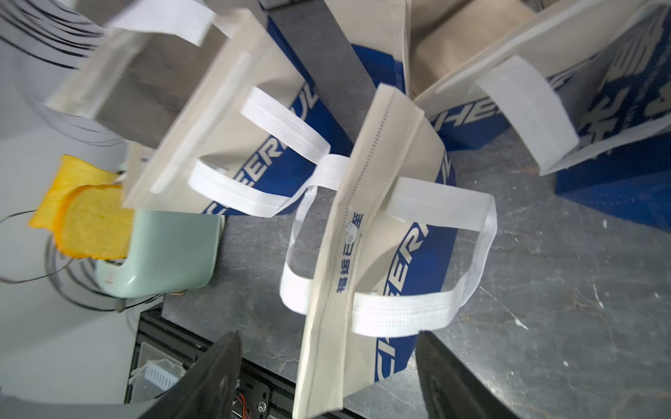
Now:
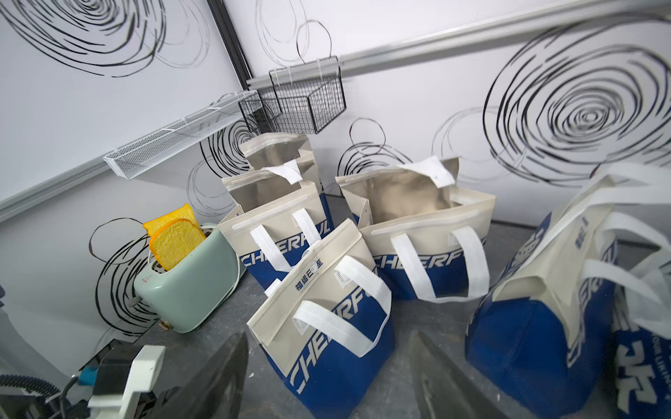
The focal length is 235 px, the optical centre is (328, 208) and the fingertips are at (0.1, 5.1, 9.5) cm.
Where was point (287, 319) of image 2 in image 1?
[347, 338]
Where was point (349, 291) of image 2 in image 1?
[414, 219]
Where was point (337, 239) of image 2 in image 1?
[376, 154]
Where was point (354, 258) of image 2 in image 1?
[416, 174]
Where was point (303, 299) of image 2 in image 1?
[355, 293]
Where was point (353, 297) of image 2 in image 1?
[425, 226]
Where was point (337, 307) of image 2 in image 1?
[400, 247]
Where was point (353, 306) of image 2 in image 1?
[422, 231]
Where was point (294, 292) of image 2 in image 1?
[338, 298]
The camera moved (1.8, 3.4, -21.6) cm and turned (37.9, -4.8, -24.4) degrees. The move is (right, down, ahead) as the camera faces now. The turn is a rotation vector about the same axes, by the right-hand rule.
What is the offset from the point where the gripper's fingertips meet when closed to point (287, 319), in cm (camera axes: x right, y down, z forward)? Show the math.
Match in image 1: (347, 338)
Lens distortion: small
With the camera's turn undone = (347, 338) rotated by (-37.9, 4.8, 24.4) degrees = (218, 743)
Parallax in y = 743 - 319 = 424 px
Pixels from centre = 743 - 208 = 535 px
Depth = (focal length × move down - pixels from centre × move ahead) / parallax = (235 × 3.4 - 535 × (-21.6)) / 424 = (799 - (-11556)) / 424 = 12355 / 424 = 29.1 cm
Right of the camera ≈ -5.1 cm
Down from the camera ≈ 12.9 cm
From the fingertips = (right, down, depth) - fingertips = (-5.1, 12.9, 29.1) - (0.1, 5.1, 9.5) = (-5.2, 7.8, 19.6) cm
Between the fingers? no
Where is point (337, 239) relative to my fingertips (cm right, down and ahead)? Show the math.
Match in image 1: (376, 154)
Lens distortion: small
With the camera's turn undone = (376, 154) rotated by (-37.9, 4.8, 24.4) degrees = (387, 348)
Parallax in y = 348 - 239 = 109 px
Pixels from centre = 348 - 208 = 140 px
Depth = (focal length × move down - pixels from centre × move ahead) / parallax = (235 × 3.4 - 140 × (-21.6)) / 109 = (799 - (-3024)) / 109 = 3823 / 109 = 35.1 cm
Right of the camera ≈ 1.4 cm
Down from the camera ≈ 4.3 cm
From the fingertips = (right, down, depth) - fingertips = (1.4, 4.3, 35.1) - (0.1, 5.1, 9.5) = (1.3, -0.8, 25.6) cm
Between the fingers? no
